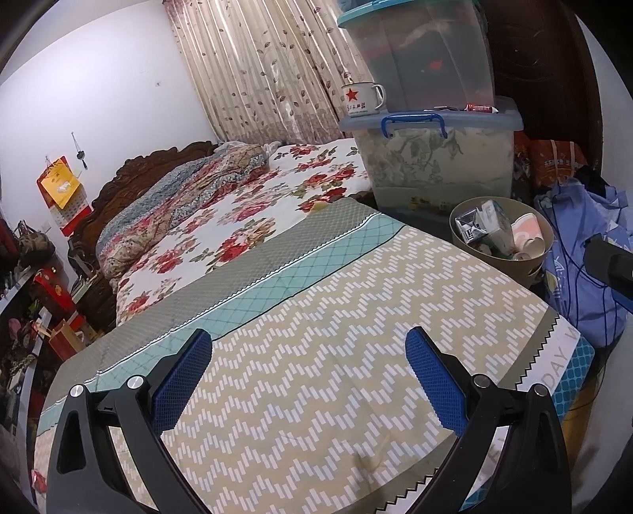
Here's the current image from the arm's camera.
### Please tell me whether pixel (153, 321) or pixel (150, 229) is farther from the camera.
Farther: pixel (150, 229)

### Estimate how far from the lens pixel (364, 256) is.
About 38.6 centimetres from the camera.

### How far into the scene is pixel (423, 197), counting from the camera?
Maybe 55.4 centimetres.

